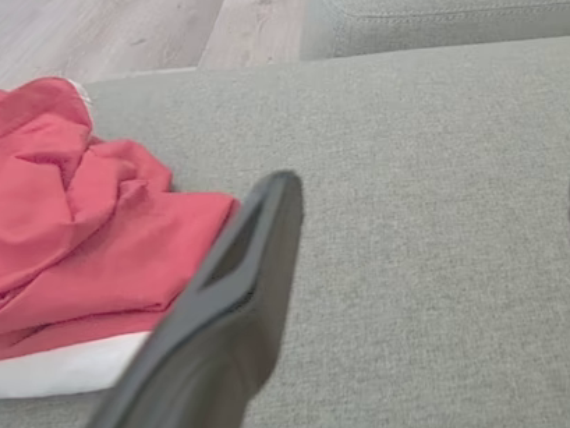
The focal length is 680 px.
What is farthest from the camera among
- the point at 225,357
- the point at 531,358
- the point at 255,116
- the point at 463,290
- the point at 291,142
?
the point at 255,116

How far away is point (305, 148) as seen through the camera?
38.8cm

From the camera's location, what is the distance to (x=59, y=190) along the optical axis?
0.334m

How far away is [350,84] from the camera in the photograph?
1.485ft

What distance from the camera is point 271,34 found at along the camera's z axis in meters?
1.483

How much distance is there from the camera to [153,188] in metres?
0.354

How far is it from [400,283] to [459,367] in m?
0.048

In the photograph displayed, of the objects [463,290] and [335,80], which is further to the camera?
[335,80]

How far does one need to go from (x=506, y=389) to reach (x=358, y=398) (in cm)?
5.3

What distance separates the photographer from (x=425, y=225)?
314 millimetres

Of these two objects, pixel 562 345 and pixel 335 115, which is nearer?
pixel 562 345

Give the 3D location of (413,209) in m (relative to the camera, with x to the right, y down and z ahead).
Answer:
(0.061, -0.002, 0.324)

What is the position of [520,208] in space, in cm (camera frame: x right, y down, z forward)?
(11.0, -0.2, 31.0)

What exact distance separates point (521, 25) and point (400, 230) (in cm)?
39.9

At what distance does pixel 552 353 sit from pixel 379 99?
21.6 centimetres

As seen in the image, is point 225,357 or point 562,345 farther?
point 562,345

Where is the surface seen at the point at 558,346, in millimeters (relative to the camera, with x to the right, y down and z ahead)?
(103, 51, 250)

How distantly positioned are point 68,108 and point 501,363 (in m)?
0.272

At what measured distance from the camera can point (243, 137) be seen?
16.16 inches

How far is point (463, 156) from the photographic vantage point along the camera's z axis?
1.152 ft

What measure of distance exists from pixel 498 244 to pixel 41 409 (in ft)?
0.625

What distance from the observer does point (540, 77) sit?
1.352 feet

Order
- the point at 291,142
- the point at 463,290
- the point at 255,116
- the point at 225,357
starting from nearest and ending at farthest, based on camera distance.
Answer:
1. the point at 225,357
2. the point at 463,290
3. the point at 291,142
4. the point at 255,116
